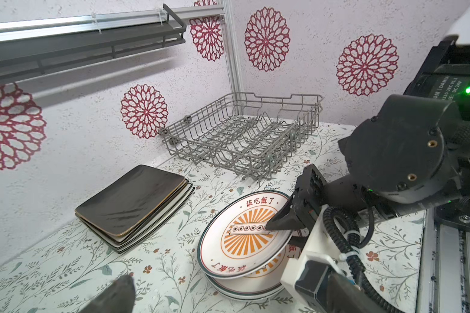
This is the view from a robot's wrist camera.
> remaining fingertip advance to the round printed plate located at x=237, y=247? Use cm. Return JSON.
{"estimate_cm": 19.2}
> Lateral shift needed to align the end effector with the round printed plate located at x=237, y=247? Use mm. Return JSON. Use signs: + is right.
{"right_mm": 10}
